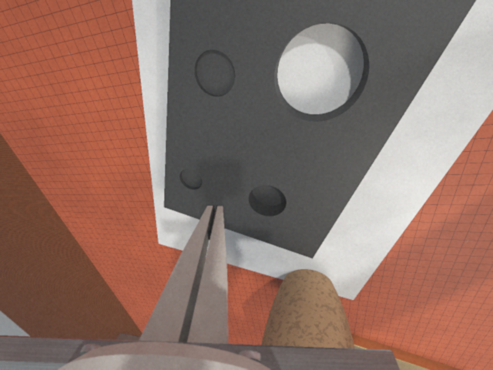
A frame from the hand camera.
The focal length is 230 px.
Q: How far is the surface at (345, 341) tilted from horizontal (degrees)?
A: about 85°
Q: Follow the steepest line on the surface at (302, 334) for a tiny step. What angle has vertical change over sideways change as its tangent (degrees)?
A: about 88°
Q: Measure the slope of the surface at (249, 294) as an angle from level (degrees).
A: about 0°
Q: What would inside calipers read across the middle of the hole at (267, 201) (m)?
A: about 0.032 m
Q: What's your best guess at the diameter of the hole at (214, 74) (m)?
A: about 0.028 m
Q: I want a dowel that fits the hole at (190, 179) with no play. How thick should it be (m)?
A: about 0.021 m
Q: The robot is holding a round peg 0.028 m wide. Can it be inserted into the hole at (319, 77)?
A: yes
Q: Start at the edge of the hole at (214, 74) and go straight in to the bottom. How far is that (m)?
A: about 0.004 m
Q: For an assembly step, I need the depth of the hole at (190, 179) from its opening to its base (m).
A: about 0.004 m
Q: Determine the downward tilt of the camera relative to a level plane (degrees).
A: about 55°
